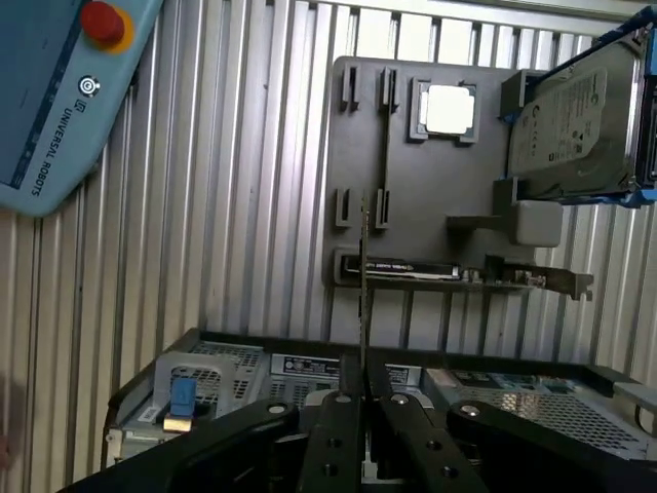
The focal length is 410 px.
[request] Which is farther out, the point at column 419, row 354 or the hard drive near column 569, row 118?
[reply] The point at column 419, row 354.
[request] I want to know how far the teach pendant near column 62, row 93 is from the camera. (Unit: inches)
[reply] 13.1 in.
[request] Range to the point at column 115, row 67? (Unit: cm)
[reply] 33.1 cm.
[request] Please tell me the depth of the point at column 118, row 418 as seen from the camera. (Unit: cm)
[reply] 22.6 cm.
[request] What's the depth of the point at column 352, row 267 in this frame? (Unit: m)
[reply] 0.347 m.
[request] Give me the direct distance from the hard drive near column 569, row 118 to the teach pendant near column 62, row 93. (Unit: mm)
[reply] 403 mm.
